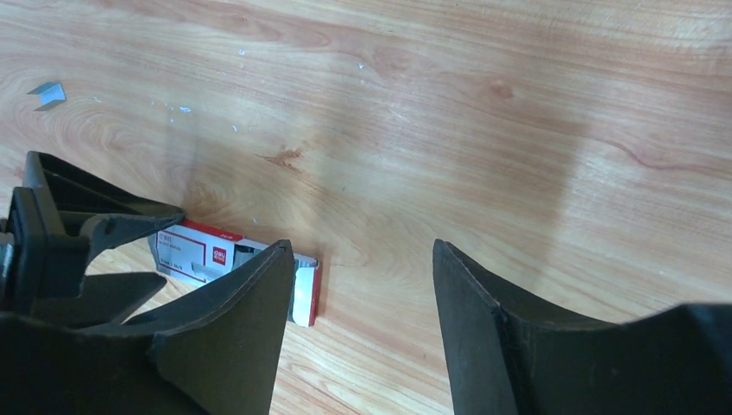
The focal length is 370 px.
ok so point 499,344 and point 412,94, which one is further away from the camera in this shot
point 412,94
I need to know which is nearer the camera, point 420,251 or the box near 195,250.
point 420,251
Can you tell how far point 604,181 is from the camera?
0.14 meters
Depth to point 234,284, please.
0.10 meters
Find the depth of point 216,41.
0.20 meters
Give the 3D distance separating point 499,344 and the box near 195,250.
0.20 meters
